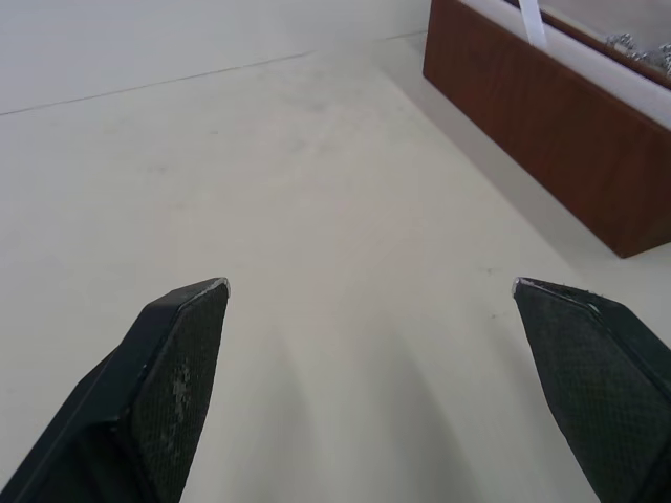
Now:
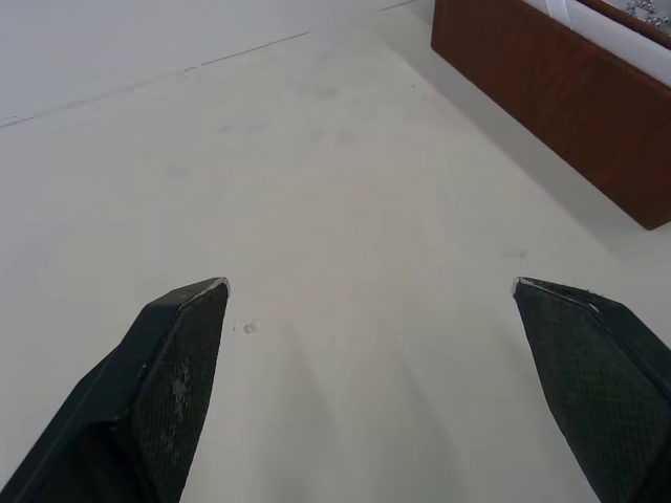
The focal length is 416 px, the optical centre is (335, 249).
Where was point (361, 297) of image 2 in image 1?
[320, 303]
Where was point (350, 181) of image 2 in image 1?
[326, 192]
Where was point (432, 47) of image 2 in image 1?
[424, 75]
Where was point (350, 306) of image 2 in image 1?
[308, 311]
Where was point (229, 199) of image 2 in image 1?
[203, 200]
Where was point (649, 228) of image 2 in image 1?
[623, 257]
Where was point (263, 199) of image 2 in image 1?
[237, 203]
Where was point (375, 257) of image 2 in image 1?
[341, 265]
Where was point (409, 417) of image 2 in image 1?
[352, 429]
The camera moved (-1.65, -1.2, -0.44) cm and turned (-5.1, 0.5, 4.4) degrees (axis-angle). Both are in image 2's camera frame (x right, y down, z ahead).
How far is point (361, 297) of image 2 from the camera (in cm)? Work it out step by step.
Same point in image 1: (320, 303)
Lens distortion: small
Corrected for the turn = (320, 303) rotated by (5.1, -0.5, -4.4) degrees = (319, 267)
Parallax in x = 319 − 361 = -42 px
Pixels from centre = 319 − 335 = -16 px
Depth = (focal length × move right − pixels from centre × move ahead) / parallax = (416 × (-1.65) − (-16) × (-0.44)) / (-42) = (-686.4 − 7.04) / (-42) = -693.44 / (-42) = 16.5 cm
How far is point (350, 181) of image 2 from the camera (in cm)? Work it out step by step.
Same point in image 1: (326, 192)
Lens distortion: small
Corrected for the turn = (326, 192) rotated by (5.1, -0.5, -4.4) degrees = (316, 155)
Parallax in x = 316 − 350 = -34 px
Pixels from centre = 316 − 335 = -19 px
Depth = (focal length × move right − pixels from centre × move ahead) / parallax = (416 × (-1.65) − (-19) × (-0.44)) / (-34) = (-686.4 − 8.36) / (-34) = -694.76 / (-34) = 20.4 cm
